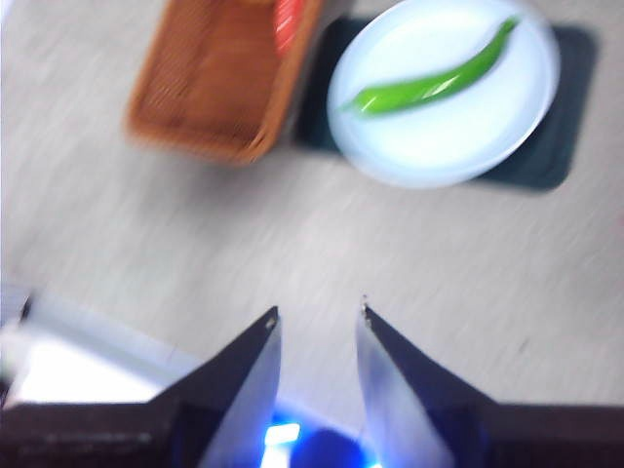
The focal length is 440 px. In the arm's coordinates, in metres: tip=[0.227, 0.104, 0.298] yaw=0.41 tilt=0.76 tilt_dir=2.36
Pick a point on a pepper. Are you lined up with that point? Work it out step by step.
Pepper: pixel (433, 82)
Going straight down, the gripper lands at: (429, 369)
Offset right in the picture ≈ 0.026 m
Offset up in the picture ≈ 0.251 m
Picture right, in the arm's axes = (cos(yaw), sin(yaw)) = (cos(0.41), sin(0.41)) = (0.917, 0.399)
Picture up, in the arm's axes = (-sin(yaw), cos(yaw)) = (-0.399, 0.917)
Move = offset right × picture right + offset up × picture up = 0.026 × (0.917, 0.399) + 0.251 × (-0.399, 0.917) = (-0.076, 0.241) m
Target = tip + move = (0.227, 0.104) + (-0.076, 0.241) = (0.151, 0.345) m
Length of the move = √((-0.076)² + 0.241²) = 0.253 m
Lined up (within 0.02 m)? 0.253 ≥ 0.02, so no
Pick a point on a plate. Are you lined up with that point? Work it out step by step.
Plate: pixel (439, 142)
Going straight down, the gripper lands at: (429, 369)
Offset right in the picture ≈ 0.025 m
Offset up in the picture ≈ 0.206 m
Picture right, in the arm's axes = (cos(yaw), sin(yaw)) = (cos(0.41), sin(0.41)) = (0.917, 0.399)
Picture up, in the arm's axes = (-sin(yaw), cos(yaw)) = (-0.399, 0.917)
Move = offset right × picture right + offset up × picture up = 0.025 × (0.917, 0.399) + 0.206 × (-0.399, 0.917) = (-0.059, 0.199) m
Target = tip + move = (0.227, 0.104) + (-0.059, 0.199) = (0.168, 0.303) m
Length of the move = √((-0.059)² + 0.199²) = 0.208 m
Lined up (within 0.02 m)? 0.208 ≥ 0.02, so no
